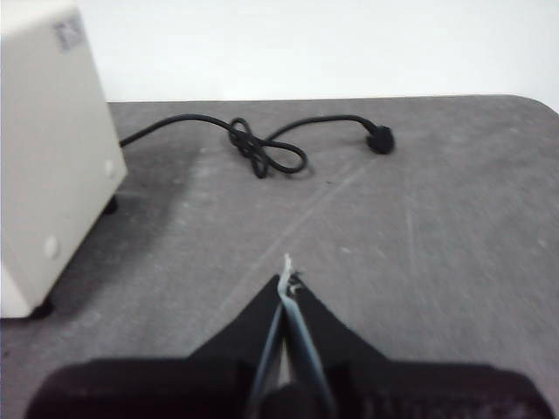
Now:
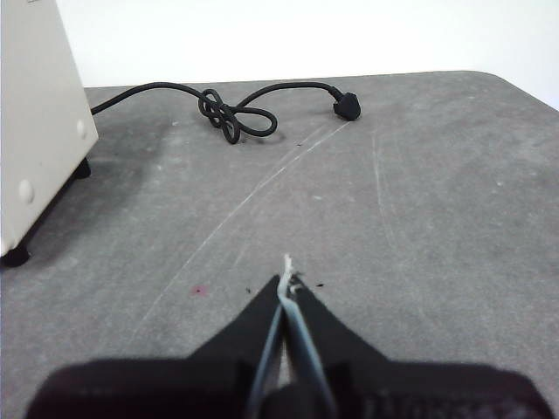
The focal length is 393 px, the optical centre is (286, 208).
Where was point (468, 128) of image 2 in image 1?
[509, 169]
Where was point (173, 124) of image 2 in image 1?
[201, 151]
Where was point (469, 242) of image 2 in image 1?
[507, 318]
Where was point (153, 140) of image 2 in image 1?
[181, 169]
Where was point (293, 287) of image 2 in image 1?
on the gripper
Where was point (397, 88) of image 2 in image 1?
[434, 115]
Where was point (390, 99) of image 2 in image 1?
[426, 128]
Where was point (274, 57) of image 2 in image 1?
[306, 77]
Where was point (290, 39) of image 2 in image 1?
[323, 60]
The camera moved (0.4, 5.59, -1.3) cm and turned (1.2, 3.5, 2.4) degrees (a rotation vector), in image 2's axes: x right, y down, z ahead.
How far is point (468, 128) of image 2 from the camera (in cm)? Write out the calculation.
Match in image 1: (509, 169)
Lens distortion: small
Corrected for the turn = (509, 169) rotated by (-1.2, -3.5, -2.4) degrees = (476, 170)
Disparity in y = 170 − 128 = 42 px
Pixels from centre = 170 − 208 = -38 px
Depth = (focal length × move down − pixels from centre × move ahead) / disparity = (393 × 5.59 − (-38) × (-1.3)) / 42 = (2196.87 − 49.4) / 42 = 2147.47 / 42 = 51.1 cm
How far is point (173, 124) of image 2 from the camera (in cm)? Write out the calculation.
Match in image 1: (201, 151)
Lens distortion: small
Corrected for the turn = (201, 151) rotated by (-1.2, -3.5, -2.4) degrees = (174, 163)
Disparity in y = 163 − 124 = 39 px
Pixels from centre = 163 − 208 = -45 px
Depth = (focal length × move down − pixels from centre × move ahead) / disparity = (393 × 5.59 − (-45) × (-1.3)) / 39 = (2196.87 − 58.5) / 39 = 2138.37 / 39 = 54.8 cm
